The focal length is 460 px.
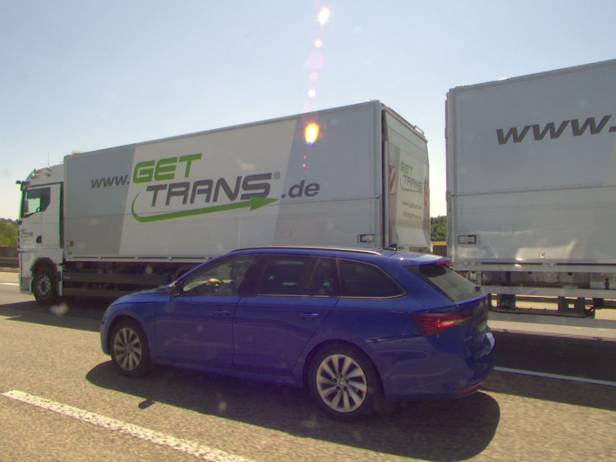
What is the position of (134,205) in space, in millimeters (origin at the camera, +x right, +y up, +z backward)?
(-3795, 547, -9950)

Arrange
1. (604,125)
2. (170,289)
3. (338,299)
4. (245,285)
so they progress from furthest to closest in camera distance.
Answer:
(604,125)
(170,289)
(245,285)
(338,299)

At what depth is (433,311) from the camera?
3679 millimetres

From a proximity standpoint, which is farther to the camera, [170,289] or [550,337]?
[550,337]

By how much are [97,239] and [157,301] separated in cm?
638

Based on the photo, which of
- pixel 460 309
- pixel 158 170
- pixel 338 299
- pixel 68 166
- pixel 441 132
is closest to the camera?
pixel 460 309

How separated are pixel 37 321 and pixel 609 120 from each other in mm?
10172

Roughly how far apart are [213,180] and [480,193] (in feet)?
16.0

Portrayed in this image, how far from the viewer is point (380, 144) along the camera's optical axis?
718 centimetres

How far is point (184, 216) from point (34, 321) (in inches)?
144

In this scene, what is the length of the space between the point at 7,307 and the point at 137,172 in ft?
16.5

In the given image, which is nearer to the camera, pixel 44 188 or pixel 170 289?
pixel 170 289

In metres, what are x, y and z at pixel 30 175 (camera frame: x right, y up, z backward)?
(-7.45, 1.44, -12.09)

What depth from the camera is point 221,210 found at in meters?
8.76

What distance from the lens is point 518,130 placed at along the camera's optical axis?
624cm

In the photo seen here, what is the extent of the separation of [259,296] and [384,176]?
354 centimetres

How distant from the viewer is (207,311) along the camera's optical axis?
463 cm

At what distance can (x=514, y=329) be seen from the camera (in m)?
8.52

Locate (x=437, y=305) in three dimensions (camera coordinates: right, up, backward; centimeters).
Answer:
(103, -58, -373)

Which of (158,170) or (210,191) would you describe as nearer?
(210,191)

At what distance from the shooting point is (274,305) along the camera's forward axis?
4251 millimetres

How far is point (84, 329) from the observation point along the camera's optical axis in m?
8.13

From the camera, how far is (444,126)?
6.73 m
